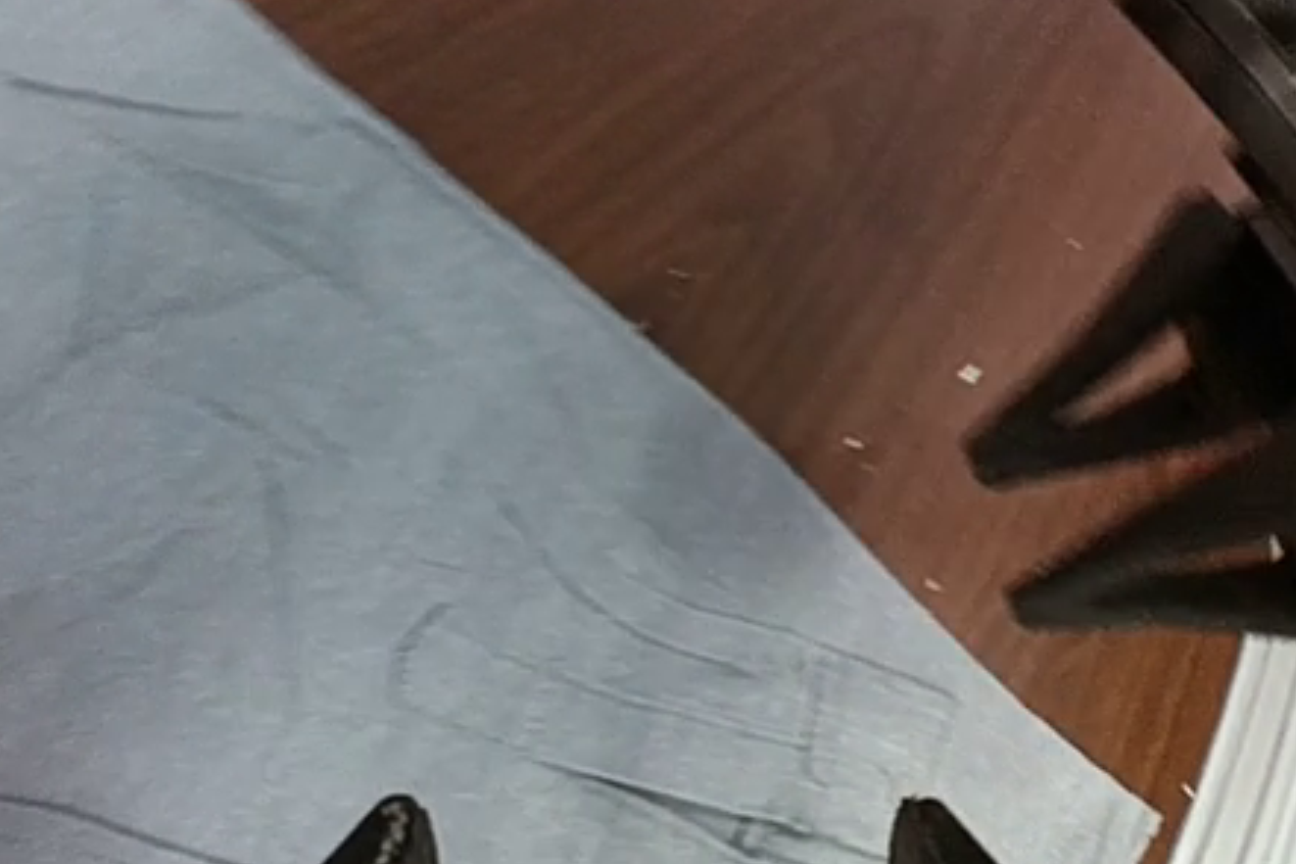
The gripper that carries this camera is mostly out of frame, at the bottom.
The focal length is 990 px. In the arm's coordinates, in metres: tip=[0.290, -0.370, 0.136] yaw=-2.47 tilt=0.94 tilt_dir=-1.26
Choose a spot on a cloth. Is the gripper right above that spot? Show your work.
Cloth: at (177, 492)
Going straight down, the gripper lands at: (410, 798)
Gap right in the image ≈ -0.057 m
Gap up in the image ≈ 0.059 m
Image right, in the arm's axes = (cos(yaw), sin(yaw)) = (cos(-2.47), sin(-2.47)) = (-0.783, -0.622)
Image up, in the arm's axes = (-sin(yaw), cos(yaw)) = (0.622, -0.783)
Move = gap right · image right + gap up · image up = -0.057 · (-0.783, -0.622) + 0.059 · (0.622, -0.783) = (0.081, -0.011) m
New position = tip + move = (0.290, -0.370) + (0.081, -0.011) = (0.371, -0.381) m
Length of the move = √(0.081² + (-0.011)²) = 0.082 m
Lined up (within 0.02 m)? 0.082 ≥ 0.02, so no
